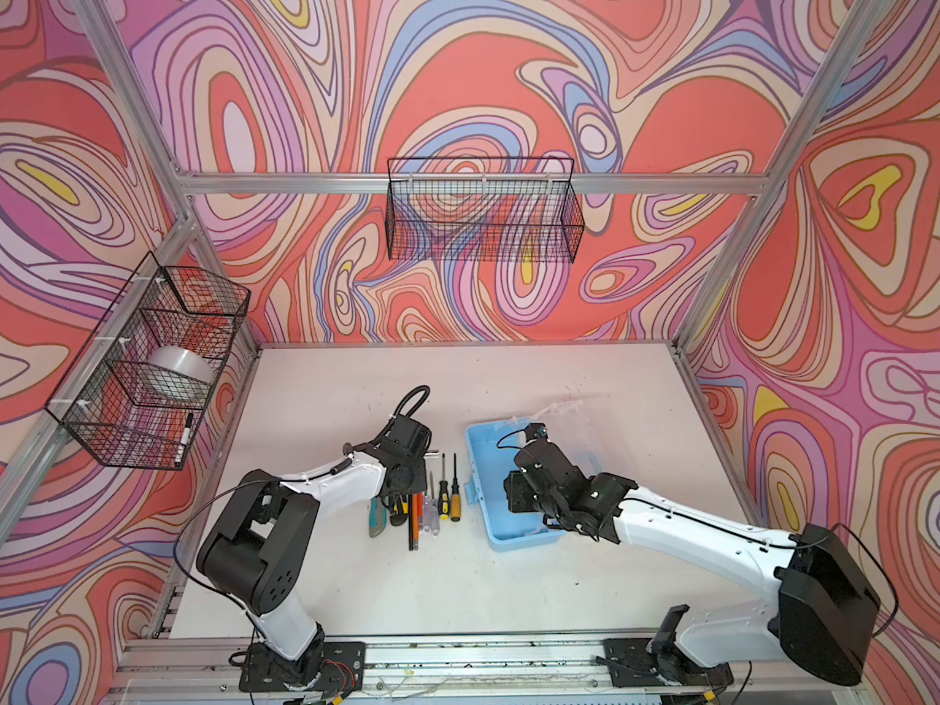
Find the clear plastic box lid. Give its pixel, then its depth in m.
(578, 428), 0.958 m
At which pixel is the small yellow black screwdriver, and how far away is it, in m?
(443, 485), 0.957 m
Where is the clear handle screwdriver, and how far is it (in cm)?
(431, 507), 92.5 cm
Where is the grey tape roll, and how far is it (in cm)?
(173, 373), 70.7 cm
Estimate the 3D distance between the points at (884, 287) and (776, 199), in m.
0.335
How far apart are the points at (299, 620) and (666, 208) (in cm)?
106.3
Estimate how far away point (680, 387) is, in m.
1.159
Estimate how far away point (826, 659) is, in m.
0.428
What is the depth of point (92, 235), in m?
0.717
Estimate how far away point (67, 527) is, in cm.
66.4
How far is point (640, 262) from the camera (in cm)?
110.1
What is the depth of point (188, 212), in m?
0.945
